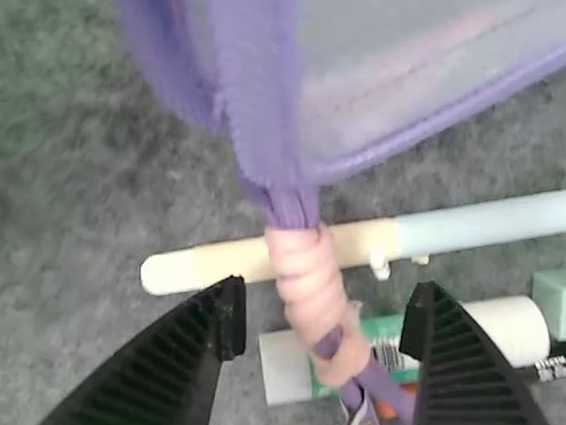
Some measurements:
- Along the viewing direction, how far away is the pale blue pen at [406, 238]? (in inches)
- The depth is 6.1 in.
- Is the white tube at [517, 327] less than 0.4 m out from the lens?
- Yes
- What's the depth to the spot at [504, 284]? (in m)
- Estimated at 0.174 m.
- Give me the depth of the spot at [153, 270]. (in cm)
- Depth: 15.1 cm.
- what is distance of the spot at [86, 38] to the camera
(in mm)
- Roughly 143 mm.
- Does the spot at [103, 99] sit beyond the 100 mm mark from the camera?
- Yes
